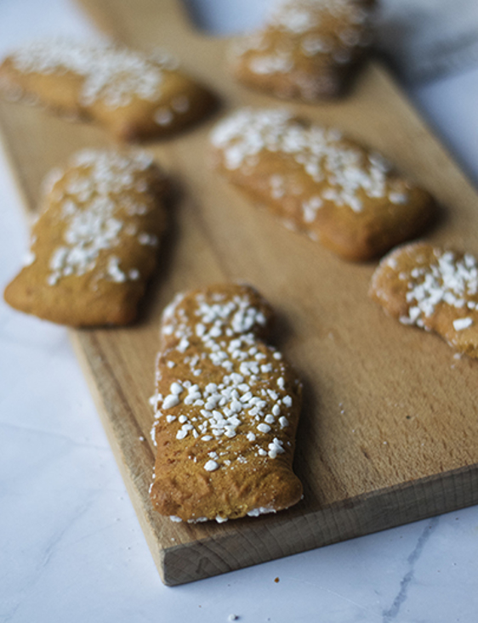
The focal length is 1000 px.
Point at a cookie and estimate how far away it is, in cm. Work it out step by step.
Location: (222, 410)
Endpoints: (219, 286), (227, 518)
Span in the image = sqrt((227 - 219)^2 + (518 - 286)^2) = 232 px
Actual span ≈ 6.8 cm
Depth = focal length * actual span / span in the image = 1000 * 6.8 / 232 = 29.3 cm
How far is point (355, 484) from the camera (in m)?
0.282
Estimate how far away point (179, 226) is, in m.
0.365
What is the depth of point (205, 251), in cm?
35.5
